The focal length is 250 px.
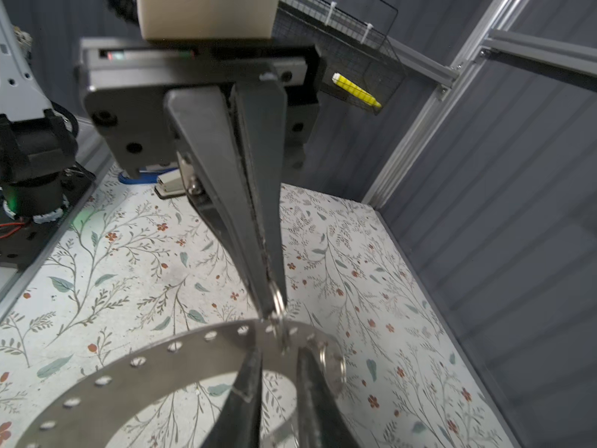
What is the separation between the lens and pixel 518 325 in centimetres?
48.0

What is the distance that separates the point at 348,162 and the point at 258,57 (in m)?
0.691

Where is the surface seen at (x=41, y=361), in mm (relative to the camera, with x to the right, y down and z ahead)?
(-273, 137, 250)

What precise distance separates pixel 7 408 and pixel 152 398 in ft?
0.824

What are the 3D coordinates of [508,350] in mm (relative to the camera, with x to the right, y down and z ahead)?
(377, 213, 489)

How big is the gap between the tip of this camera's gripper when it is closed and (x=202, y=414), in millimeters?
260

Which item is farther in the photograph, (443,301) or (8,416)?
(443,301)

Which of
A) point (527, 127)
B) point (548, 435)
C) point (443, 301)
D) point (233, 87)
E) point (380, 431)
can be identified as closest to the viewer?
point (233, 87)

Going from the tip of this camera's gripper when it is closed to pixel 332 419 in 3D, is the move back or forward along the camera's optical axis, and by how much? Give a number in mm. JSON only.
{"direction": "back", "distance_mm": 32}

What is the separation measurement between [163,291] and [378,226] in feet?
1.936

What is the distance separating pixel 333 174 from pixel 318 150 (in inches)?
3.78

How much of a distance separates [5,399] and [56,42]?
610 millimetres

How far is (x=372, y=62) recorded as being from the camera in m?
0.582

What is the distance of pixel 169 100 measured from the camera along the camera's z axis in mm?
84

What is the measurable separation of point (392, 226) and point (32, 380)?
808mm

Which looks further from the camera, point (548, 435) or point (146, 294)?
point (548, 435)

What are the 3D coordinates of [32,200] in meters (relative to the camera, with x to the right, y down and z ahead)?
(-0.368, -0.030, 0.319)

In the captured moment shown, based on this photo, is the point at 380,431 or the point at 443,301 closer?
the point at 380,431

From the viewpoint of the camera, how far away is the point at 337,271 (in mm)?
543

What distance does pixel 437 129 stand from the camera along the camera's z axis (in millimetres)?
708

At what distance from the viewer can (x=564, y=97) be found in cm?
47.3

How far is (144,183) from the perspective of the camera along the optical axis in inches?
19.28

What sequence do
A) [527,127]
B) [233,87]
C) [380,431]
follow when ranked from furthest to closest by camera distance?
1. [527,127]
2. [380,431]
3. [233,87]

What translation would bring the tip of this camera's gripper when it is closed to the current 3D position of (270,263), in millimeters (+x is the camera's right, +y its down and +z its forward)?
(-2, -35, -5)

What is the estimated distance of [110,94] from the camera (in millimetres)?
79

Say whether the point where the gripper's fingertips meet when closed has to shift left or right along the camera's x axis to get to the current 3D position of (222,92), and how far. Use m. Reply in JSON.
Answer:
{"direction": "left", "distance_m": 0.022}

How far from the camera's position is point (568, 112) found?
1.528ft
